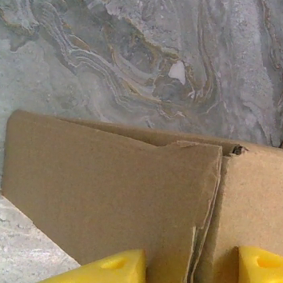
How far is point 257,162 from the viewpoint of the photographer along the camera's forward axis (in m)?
0.09

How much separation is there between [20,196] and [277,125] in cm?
33.7

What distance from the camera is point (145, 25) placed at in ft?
0.81

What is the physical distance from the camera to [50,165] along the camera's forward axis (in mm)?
151

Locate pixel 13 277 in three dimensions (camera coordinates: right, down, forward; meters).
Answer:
(-0.085, 0.090, 0.219)

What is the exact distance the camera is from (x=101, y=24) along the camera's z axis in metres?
0.23

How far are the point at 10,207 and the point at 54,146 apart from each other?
0.278ft

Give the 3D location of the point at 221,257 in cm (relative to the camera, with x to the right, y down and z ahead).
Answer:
(2.1, 3.1, 8.0)

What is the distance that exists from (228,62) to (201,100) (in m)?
0.05

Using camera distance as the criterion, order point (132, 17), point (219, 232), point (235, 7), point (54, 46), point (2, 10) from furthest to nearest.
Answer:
1. point (235, 7)
2. point (132, 17)
3. point (54, 46)
4. point (2, 10)
5. point (219, 232)

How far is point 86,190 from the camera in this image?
4.91 inches

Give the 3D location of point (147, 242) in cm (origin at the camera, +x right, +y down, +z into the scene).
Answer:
(0.2, 3.0, 9.4)

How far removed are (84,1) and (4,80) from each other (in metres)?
0.07

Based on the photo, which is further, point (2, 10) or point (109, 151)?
point (2, 10)

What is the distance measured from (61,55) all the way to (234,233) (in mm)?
170

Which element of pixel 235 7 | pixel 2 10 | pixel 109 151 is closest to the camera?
pixel 109 151

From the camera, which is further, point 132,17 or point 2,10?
point 132,17

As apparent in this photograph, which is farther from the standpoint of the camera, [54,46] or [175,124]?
[175,124]

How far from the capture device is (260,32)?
0.34 metres

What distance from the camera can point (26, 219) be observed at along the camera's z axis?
0.22 meters

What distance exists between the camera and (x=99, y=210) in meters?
0.12

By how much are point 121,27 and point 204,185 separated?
184 mm

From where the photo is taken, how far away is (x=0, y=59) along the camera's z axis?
0.627 feet
